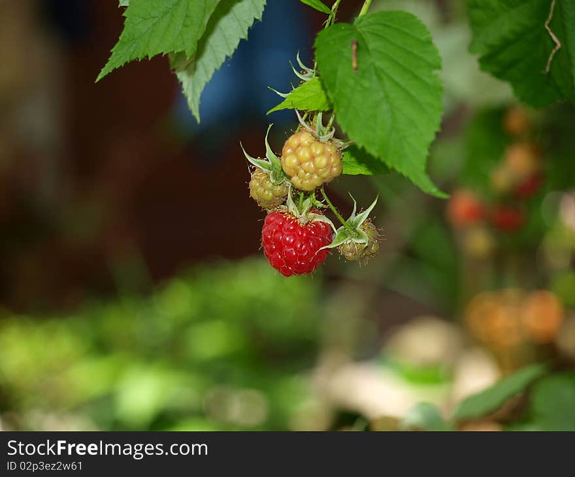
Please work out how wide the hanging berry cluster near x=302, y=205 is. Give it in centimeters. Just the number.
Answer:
4.0
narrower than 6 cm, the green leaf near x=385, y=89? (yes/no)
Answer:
Yes.
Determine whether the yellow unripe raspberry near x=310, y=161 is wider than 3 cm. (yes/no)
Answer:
No.
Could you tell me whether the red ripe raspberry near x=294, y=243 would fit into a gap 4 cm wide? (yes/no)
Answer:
Yes.
